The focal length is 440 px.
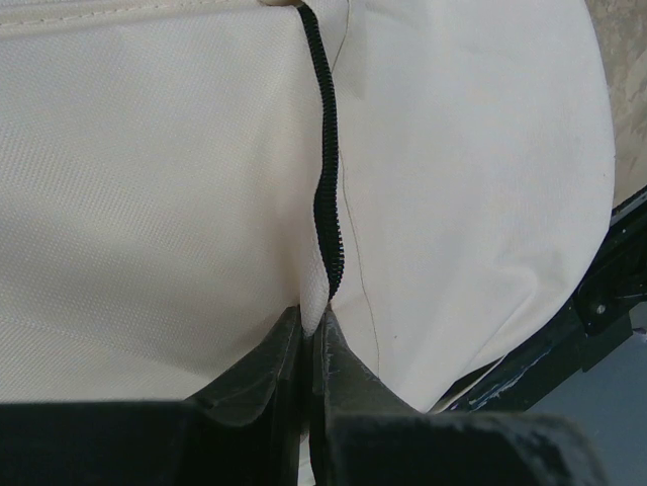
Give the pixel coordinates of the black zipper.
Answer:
(326, 192)

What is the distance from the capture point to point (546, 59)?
0.23 meters

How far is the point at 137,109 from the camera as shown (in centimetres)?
17.5

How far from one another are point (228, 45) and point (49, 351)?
14.9 centimetres

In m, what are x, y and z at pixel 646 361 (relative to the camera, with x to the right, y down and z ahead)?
(0.348, 0.128, 0.456)

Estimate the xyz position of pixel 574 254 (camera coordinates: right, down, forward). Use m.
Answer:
(0.157, 0.007, 0.267)

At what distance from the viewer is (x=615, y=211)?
14.57 inches

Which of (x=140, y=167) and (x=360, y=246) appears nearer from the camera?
(x=140, y=167)

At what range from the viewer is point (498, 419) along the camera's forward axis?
1.28 inches

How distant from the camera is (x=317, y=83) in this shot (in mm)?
189

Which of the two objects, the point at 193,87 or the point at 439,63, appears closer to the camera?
the point at 193,87

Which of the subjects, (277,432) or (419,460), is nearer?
(419,460)

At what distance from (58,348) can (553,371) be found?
15.98 inches

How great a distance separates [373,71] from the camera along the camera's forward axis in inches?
8.12

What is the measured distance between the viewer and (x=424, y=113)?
0.734ft

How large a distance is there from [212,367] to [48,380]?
0.07 metres

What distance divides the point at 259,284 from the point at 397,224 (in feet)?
0.26

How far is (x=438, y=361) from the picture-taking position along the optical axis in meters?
0.26
